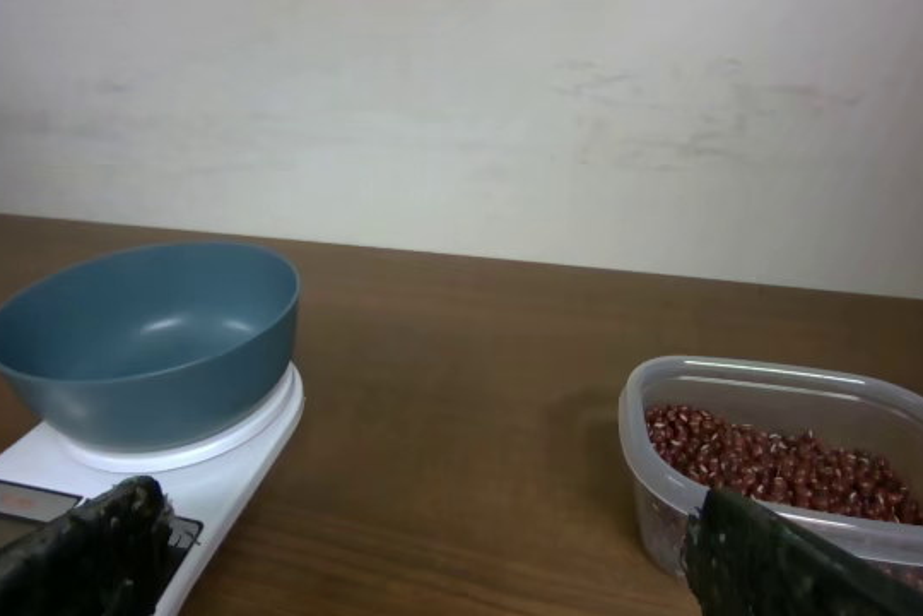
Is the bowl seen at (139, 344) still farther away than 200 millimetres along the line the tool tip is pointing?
yes
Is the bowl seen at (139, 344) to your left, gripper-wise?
yes
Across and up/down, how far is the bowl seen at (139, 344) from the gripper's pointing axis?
209 millimetres left / 113 millimetres down
